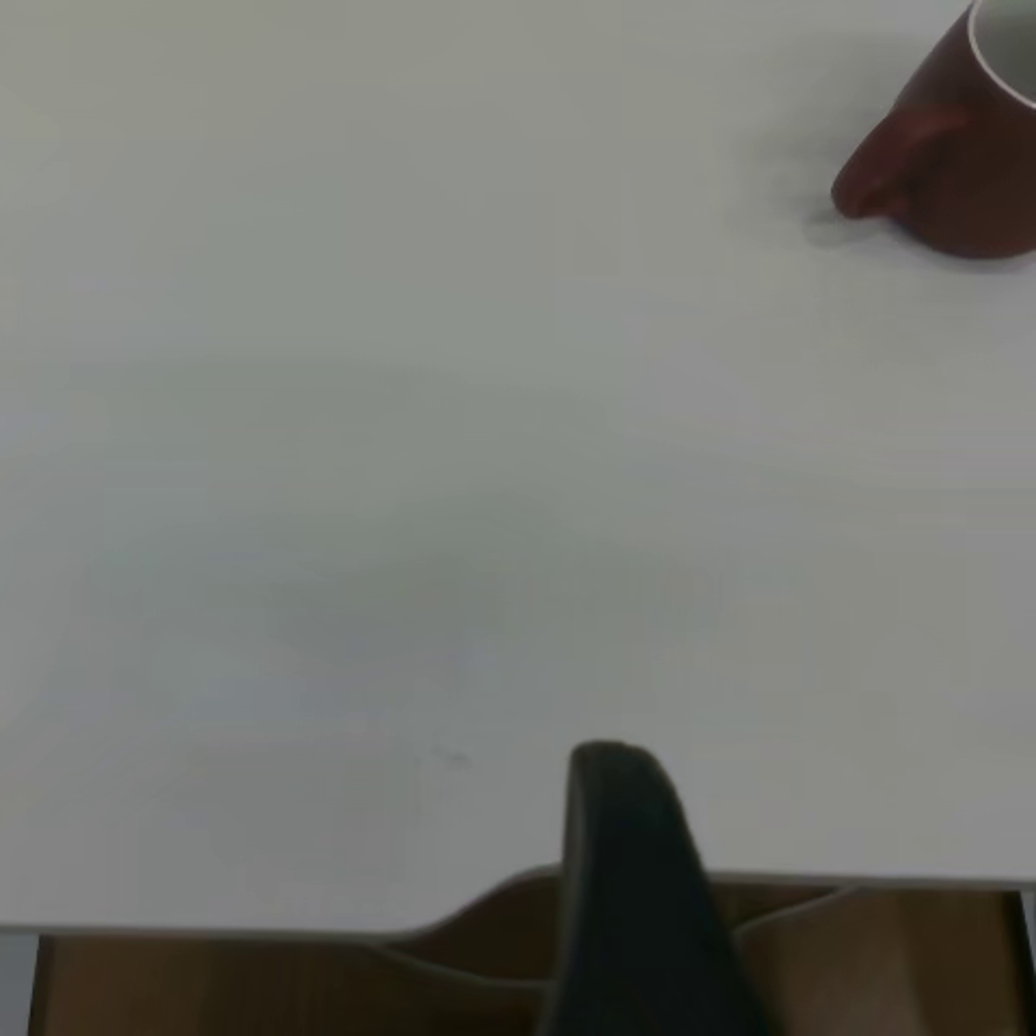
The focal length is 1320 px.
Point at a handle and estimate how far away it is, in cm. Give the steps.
Position in the image: (879, 171)
Endpoints: (852, 216), (935, 106)
Apparent size = sqrt((935 - 852)**2 + (216 - 106)**2) = 138 px
Real size ~ 5.8 cm
Depth = focal length * real size / apparent size = 1320 * 5.8 / 138 = 55.5 cm
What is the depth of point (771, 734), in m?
0.493
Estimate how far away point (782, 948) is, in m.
1.211
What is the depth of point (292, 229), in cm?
58.0
